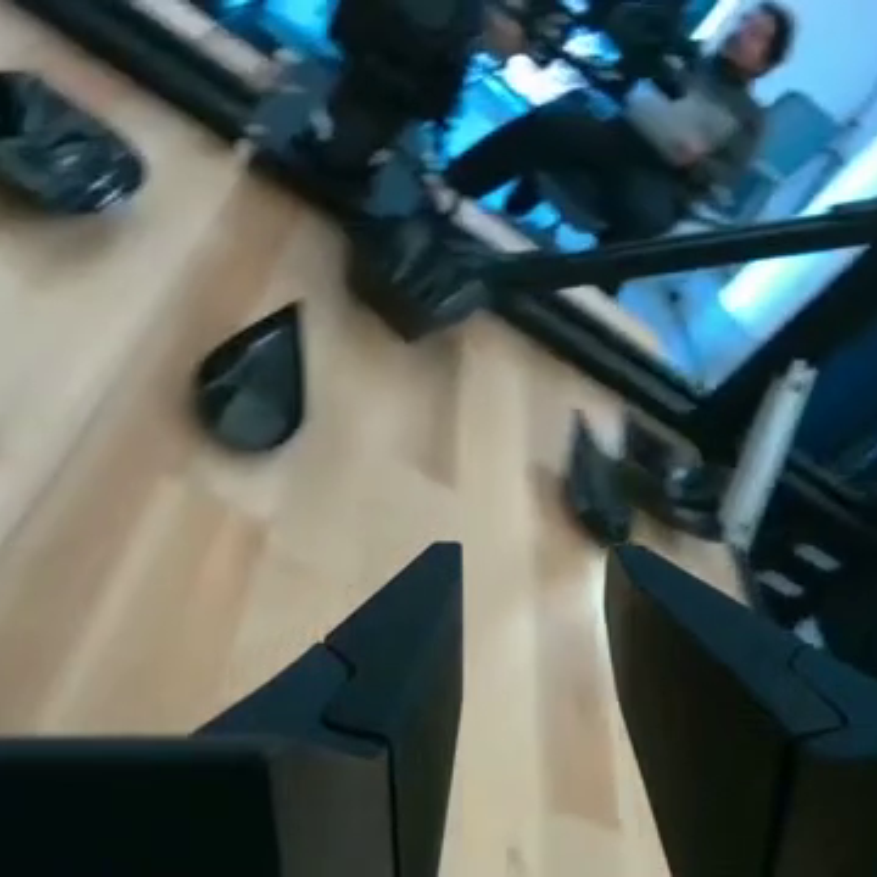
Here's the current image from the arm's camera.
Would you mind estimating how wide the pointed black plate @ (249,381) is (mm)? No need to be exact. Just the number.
47

